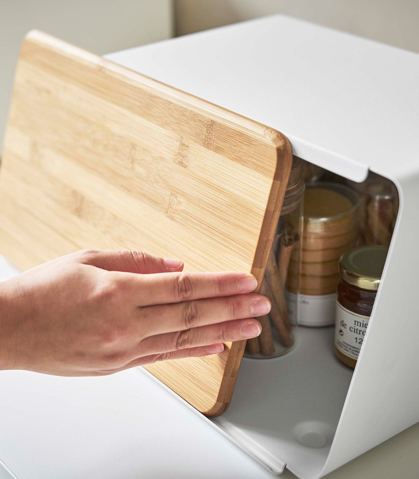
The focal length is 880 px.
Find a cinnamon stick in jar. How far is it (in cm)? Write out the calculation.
Location: (277, 289)
Edges: (270, 251), (288, 330)
Size in the image = √((288 − 270)² + (330 − 251)²) = 81 px
Actual size ≈ 6.3 cm
Distance = focal length × actual size ÷ size in the image = 880 × 6.3 ÷ 81 = 68.4 cm
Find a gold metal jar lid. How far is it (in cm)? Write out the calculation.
Location: (363, 266)
Edges: (342, 278), (388, 251)
Size in the image = √((388 − 342)² + (278 − 251)²) = 53 px
Actual size ≈ 4.0 cm
Distance = focal length × actual size ÷ size in the image = 880 × 4.0 ÷ 53 = 66.4 cm
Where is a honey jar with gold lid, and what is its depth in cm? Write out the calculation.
Location: (356, 299)
Edges: (343, 362), (367, 246)
Size in the image = √((367 − 343)² + (362 − 246)²) = 118 px
Actual size ≈ 8.8 cm
Distance = focal length × actual size ÷ size in the image = 880 × 8.8 ÷ 118 = 65.6 cm
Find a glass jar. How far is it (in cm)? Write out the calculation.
Location: (277, 274)
Edges: (268, 356), (299, 158)
Size in the image = √((299 − 268)² + (356 − 158)²) = 200 px
Actual size ≈ 15.6 cm
Distance = focal length × actual size ÷ size in the image = 880 × 15.6 ÷ 200 = 68.6 cm
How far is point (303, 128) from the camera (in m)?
0.61
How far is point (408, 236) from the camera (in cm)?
54.0
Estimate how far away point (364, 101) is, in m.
0.65
